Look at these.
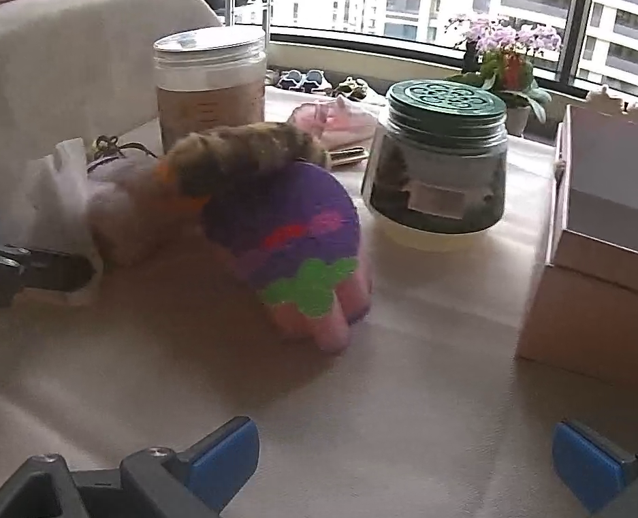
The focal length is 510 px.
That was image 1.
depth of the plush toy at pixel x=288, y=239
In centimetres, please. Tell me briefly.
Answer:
22.8 cm from the camera.
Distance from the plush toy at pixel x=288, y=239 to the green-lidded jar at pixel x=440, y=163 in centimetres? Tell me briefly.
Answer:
My estimate is 8.8 cm.
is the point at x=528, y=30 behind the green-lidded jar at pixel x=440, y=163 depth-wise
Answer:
Yes
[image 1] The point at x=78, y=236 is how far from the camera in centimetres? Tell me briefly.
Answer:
It's about 24.8 cm away.
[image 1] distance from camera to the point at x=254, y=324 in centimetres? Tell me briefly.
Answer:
About 23.4 cm from the camera.
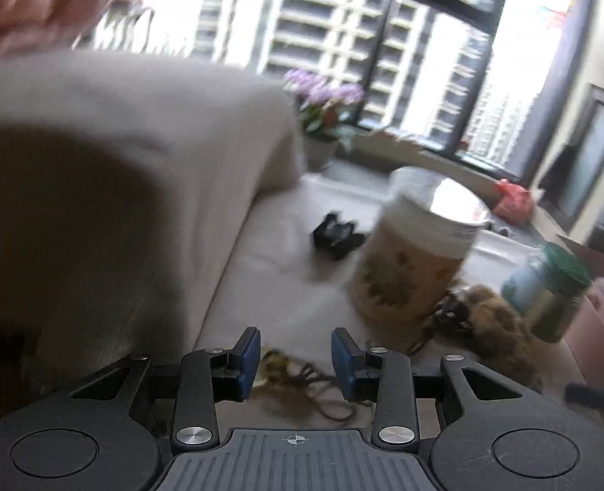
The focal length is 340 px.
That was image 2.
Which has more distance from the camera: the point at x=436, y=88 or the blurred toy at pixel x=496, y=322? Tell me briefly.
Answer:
Probably the point at x=436, y=88.
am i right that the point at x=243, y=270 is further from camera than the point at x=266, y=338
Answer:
Yes
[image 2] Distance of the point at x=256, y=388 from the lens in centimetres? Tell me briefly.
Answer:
I'd estimate 19.4 cm.
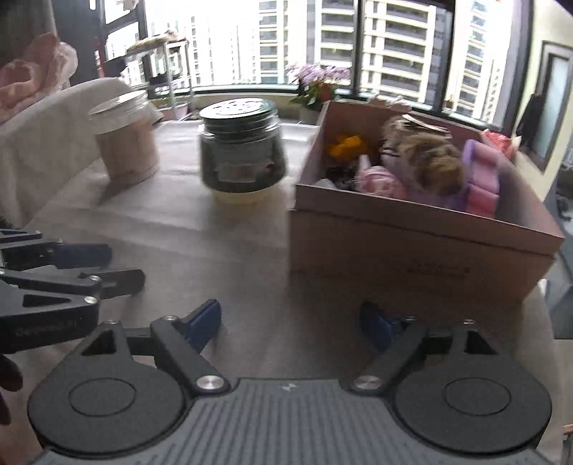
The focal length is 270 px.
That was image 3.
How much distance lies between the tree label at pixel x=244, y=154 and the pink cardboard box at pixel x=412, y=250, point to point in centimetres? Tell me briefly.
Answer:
roughly 15.1 cm
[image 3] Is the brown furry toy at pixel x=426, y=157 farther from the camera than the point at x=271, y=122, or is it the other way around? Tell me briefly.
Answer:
The farther one is the point at x=271, y=122.
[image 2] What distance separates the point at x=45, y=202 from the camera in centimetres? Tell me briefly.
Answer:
10.7 cm from the camera.
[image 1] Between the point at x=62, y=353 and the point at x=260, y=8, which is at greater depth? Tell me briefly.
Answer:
Farther: the point at x=260, y=8
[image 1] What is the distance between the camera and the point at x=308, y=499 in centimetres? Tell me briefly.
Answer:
It's roughly 16.0 cm from the lens.
